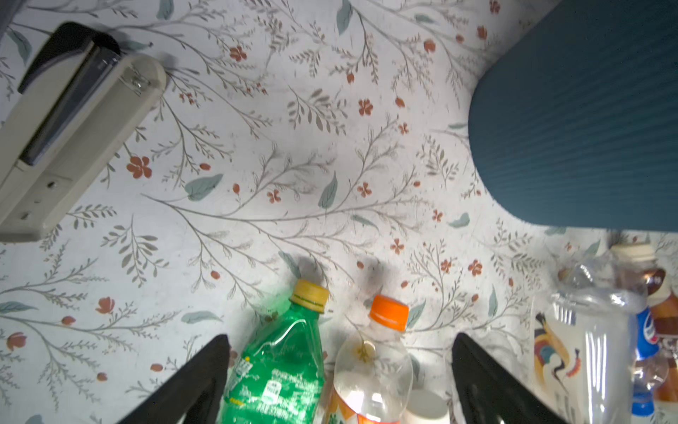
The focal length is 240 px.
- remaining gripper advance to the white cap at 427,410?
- 5.0 centimetres.
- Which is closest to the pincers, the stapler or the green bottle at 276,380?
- The green bottle.
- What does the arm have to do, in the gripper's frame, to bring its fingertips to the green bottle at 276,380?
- 4.5 centimetres left, then 9.4 centimetres down, then 4.4 centimetres forward.
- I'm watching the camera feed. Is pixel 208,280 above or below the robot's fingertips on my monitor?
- Above.
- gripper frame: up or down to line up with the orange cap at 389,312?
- Down.
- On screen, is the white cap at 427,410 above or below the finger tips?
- Below.
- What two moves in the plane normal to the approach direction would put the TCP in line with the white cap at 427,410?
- 7.7 centimetres right, then 14.7 centimetres down.
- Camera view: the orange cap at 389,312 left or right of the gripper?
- Right.
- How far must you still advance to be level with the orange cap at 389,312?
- 7.5 centimetres.
